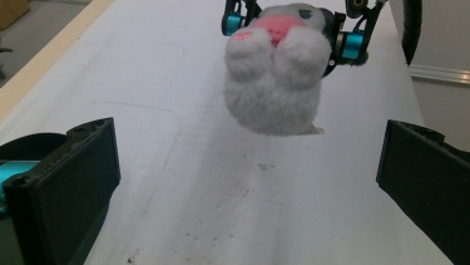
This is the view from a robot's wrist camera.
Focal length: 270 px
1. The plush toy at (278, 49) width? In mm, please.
42 millimetres.
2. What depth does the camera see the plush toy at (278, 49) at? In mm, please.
116 millimetres.
